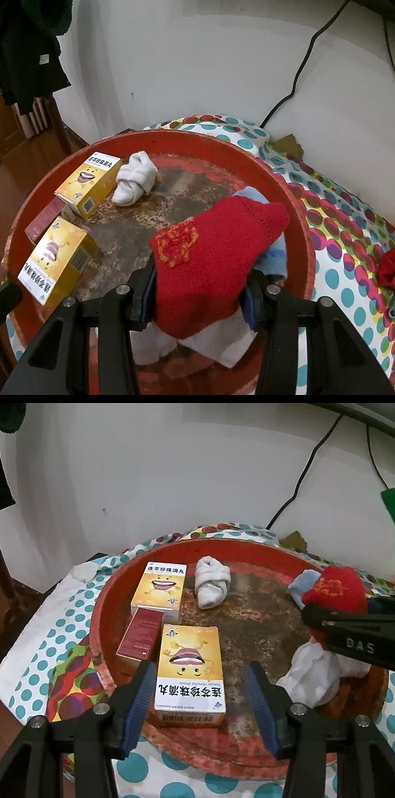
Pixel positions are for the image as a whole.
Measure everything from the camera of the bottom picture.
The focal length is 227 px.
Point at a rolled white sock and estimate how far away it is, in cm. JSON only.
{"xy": [212, 587], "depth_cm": 25.8}
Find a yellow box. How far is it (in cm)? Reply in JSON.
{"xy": [190, 675], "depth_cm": 16.3}
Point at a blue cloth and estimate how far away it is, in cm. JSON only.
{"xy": [302, 584], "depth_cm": 27.3}
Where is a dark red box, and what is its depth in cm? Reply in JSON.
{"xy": [140, 633], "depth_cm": 19.1}
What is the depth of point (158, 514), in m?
0.515
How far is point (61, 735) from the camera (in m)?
0.061
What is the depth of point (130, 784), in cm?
11.8
